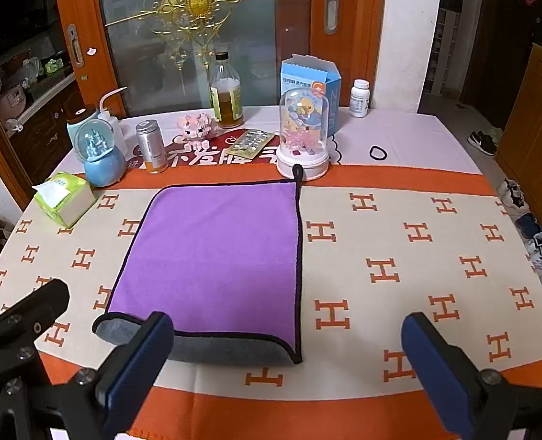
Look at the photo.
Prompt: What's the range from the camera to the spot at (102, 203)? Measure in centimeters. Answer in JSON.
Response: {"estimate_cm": 56.0}

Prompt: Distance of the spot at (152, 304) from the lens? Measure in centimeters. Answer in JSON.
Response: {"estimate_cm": 39.6}

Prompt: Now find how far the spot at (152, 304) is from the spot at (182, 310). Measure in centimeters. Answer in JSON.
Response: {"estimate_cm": 5.0}

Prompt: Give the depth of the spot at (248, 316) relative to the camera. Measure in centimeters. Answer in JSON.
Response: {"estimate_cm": 38.1}

